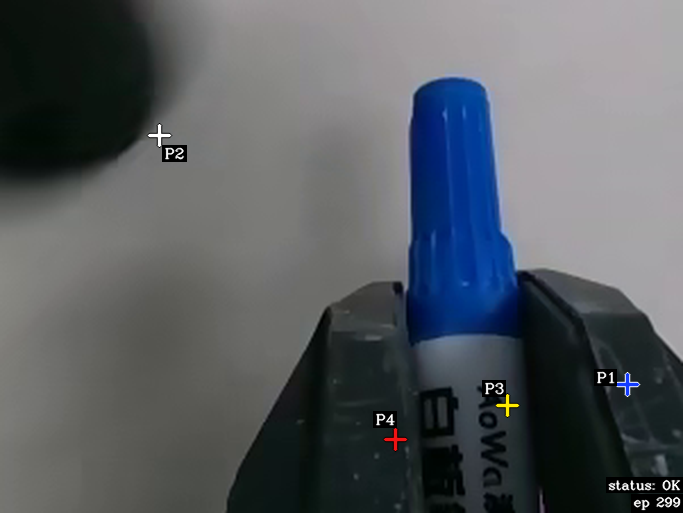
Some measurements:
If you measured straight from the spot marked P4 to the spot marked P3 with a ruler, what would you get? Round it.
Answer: 1 inch
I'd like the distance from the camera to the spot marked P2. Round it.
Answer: 7 inches
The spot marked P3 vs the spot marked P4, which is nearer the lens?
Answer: the spot marked P4
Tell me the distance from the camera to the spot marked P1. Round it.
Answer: 3 inches
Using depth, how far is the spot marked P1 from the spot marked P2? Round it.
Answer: 5 inches
